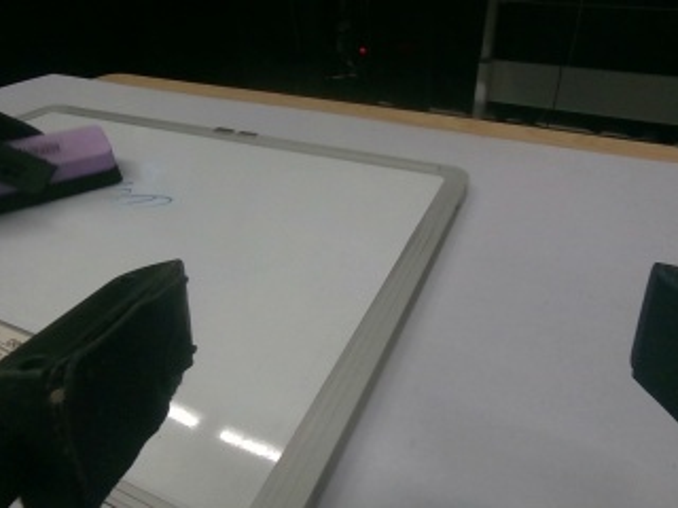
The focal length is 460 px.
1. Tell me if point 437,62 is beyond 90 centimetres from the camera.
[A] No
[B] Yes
[B]
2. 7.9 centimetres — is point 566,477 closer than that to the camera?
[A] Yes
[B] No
[B]
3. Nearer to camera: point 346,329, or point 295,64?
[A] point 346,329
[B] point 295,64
[A]
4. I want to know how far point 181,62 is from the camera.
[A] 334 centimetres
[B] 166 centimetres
[B]
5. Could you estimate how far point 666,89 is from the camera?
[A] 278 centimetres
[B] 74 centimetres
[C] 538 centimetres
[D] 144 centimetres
[D]
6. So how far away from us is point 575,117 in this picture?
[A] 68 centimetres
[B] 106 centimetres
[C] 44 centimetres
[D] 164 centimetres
[D]
